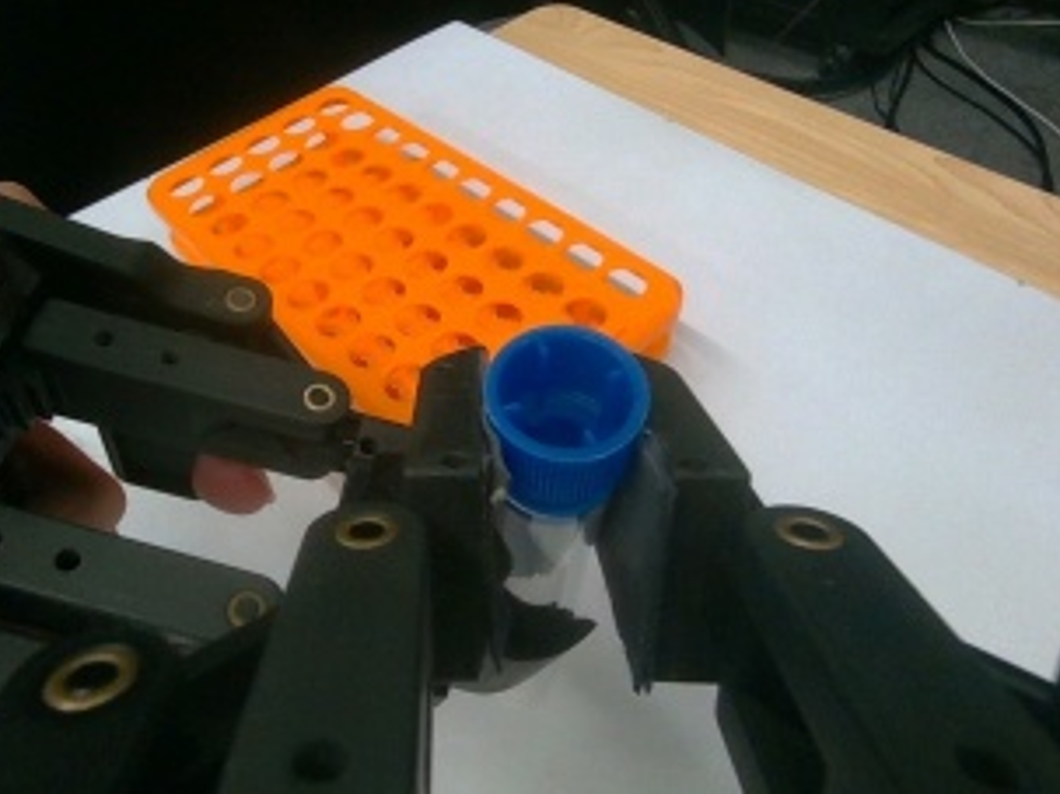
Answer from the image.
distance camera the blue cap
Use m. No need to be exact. 0.09
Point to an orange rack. <428, 271>
